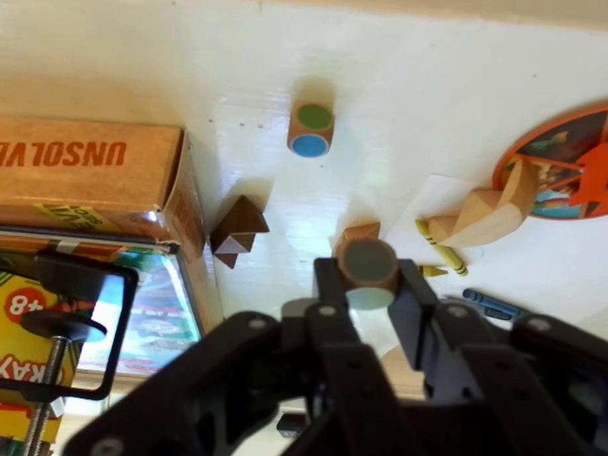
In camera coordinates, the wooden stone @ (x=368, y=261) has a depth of 0.159 meters.
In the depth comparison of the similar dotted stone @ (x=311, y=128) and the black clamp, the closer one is the similar dotted stone.
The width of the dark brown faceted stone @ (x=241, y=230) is 0.027 meters.
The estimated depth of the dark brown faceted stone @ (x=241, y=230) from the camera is 0.301 meters.
